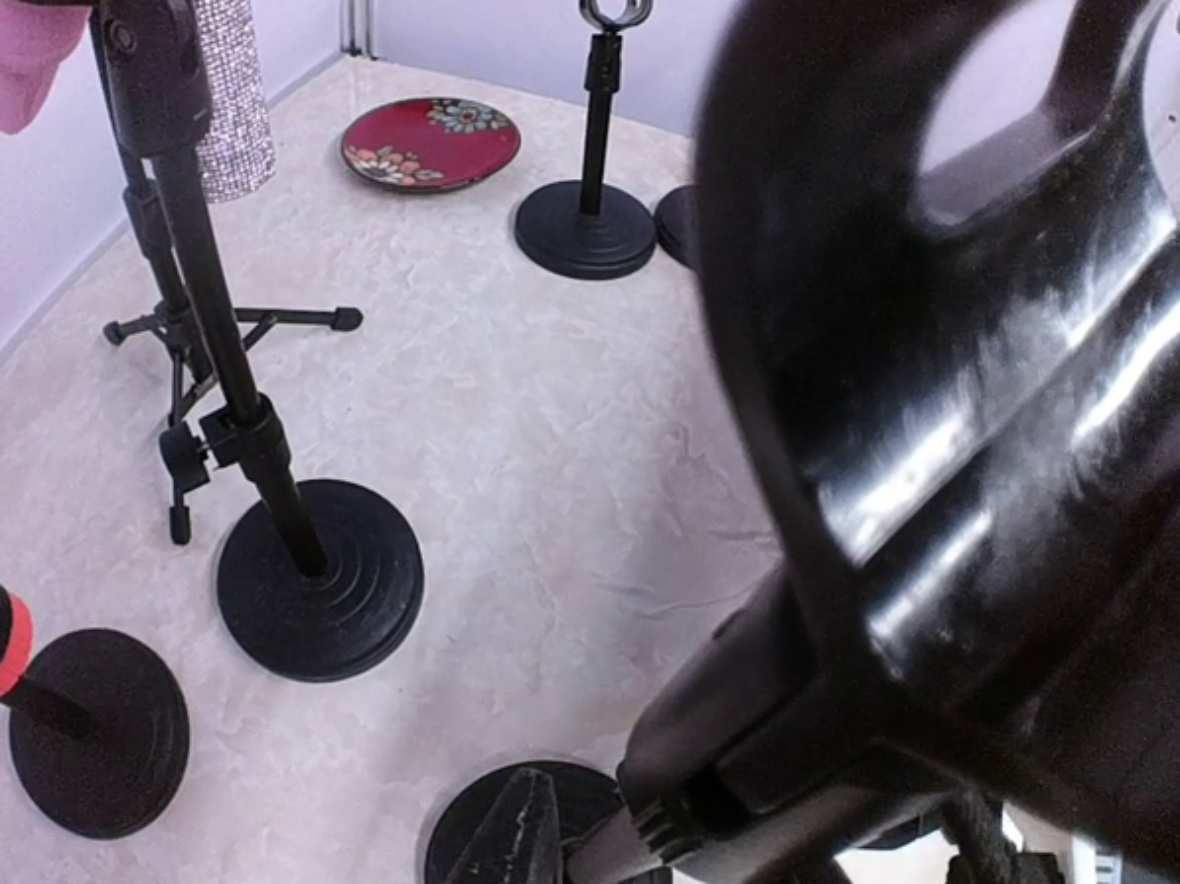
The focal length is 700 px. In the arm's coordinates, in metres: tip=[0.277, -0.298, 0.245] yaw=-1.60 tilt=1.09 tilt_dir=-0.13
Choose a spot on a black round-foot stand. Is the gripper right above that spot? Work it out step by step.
Black round-foot stand: pixel (326, 626)
Spot straight below the gripper: (553, 858)
Offset right in the picture ≈ -0.116 m
Offset up in the picture ≈ 0.102 m
Picture right, in the arm's axes = (cos(yaw), sin(yaw)) = (cos(-1.60), sin(-1.60)) = (-0.029, -1.000)
Picture up, in the arm's axes = (-sin(yaw), cos(yaw)) = (1.000, -0.029)
Move = offset right × picture right + offset up × picture up = -0.116 × (-0.029, -1.000) + 0.102 × (1.000, -0.029) = (0.105, 0.113) m
Target = tip + move = (0.277, -0.298) + (0.105, 0.113) = (0.382, -0.185) m
Length of the move = √(0.105² + 0.113²) = 0.154 m
Lined up (within 0.02 m)? 0.154 ≥ 0.02, so no
